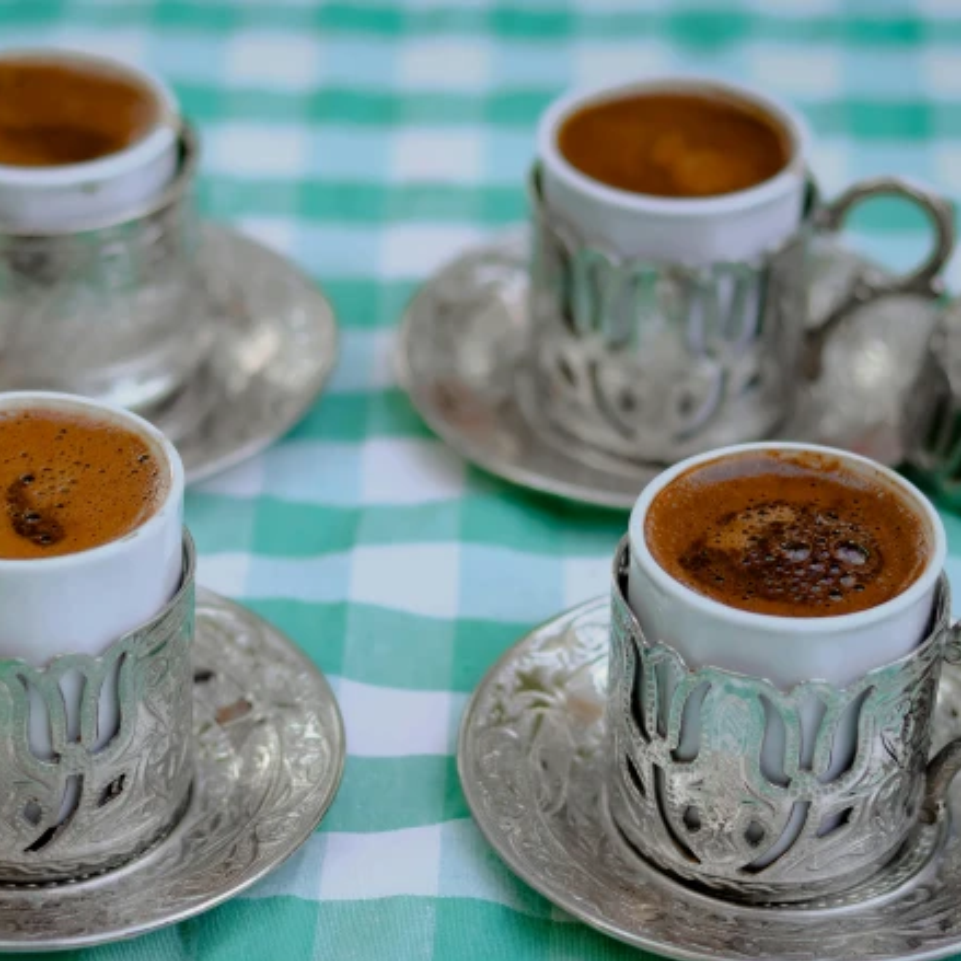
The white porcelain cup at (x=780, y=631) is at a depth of 57.7 centimeters.
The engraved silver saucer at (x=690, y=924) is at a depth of 60.5 centimeters.
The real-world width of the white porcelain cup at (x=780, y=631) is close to 5.5 centimeters.
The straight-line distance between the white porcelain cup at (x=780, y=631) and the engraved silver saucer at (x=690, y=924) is 6.2 centimeters.
